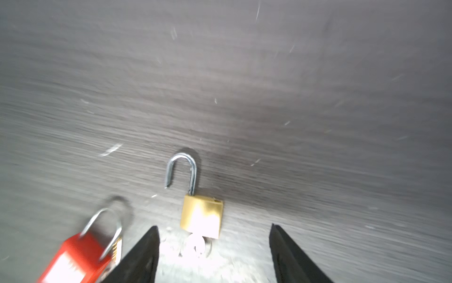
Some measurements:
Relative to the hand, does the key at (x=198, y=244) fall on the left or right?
left
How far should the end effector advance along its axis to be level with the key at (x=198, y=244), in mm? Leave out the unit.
25
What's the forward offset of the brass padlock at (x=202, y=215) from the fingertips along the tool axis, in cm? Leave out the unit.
3.2
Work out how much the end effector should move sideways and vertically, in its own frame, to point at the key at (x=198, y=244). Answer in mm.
left: 14, down: 49
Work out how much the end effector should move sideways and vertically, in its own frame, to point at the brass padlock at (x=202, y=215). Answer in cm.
left: 1.0, down: 2.3
